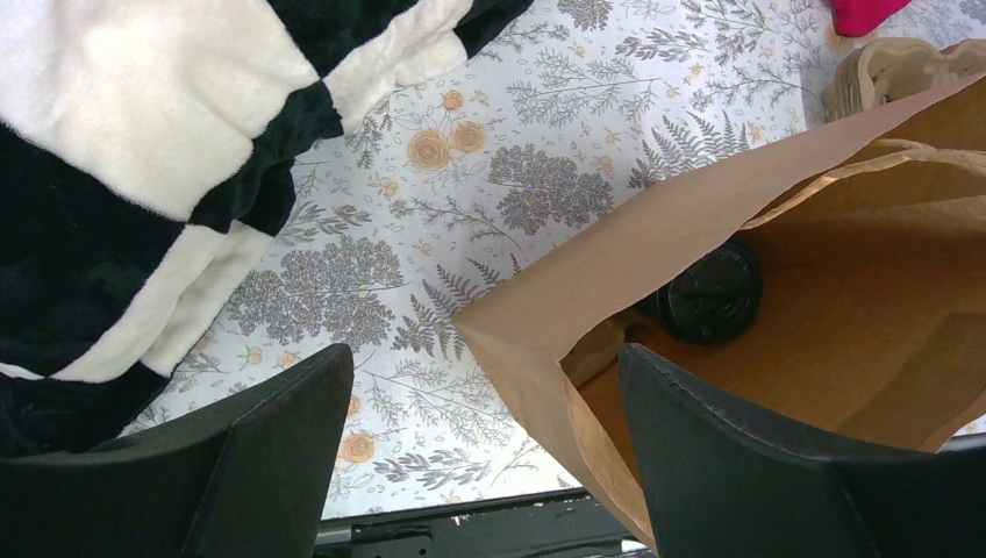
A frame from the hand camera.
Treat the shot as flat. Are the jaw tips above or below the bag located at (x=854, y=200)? Below
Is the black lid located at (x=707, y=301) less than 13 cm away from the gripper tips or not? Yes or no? No
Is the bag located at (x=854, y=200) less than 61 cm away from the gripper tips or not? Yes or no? Yes
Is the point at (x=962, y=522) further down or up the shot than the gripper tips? Down
